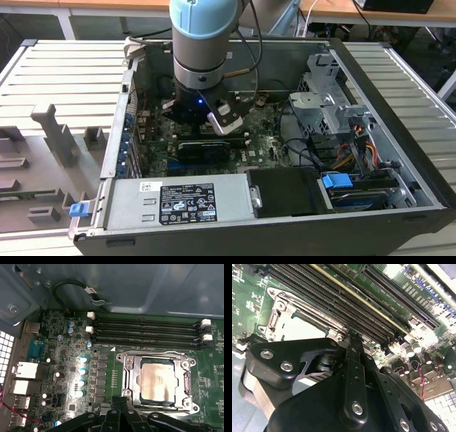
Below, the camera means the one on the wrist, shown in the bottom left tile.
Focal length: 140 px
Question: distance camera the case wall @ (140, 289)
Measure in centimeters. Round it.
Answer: around 15 centimeters

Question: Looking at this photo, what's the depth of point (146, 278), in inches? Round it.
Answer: around 5 inches

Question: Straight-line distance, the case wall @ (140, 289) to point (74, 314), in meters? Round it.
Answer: around 0.10 meters

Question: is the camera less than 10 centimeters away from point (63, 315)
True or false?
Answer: false

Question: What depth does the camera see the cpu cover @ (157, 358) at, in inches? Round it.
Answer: around 7 inches

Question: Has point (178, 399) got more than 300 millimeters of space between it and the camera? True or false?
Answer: false

